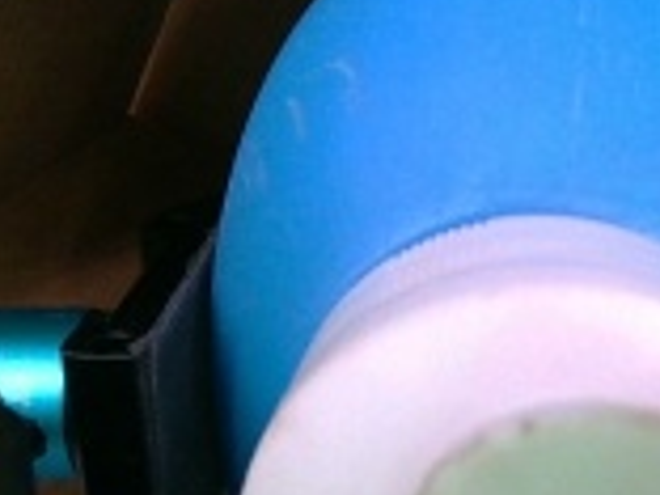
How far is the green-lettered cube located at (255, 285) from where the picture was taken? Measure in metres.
I'd need a view that shows the green-lettered cube, and this one doesn't.
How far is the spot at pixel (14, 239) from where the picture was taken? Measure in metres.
~0.158 m
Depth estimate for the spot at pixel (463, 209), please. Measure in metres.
~0.074 m
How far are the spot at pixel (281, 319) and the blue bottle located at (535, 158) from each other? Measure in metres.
~0.027 m
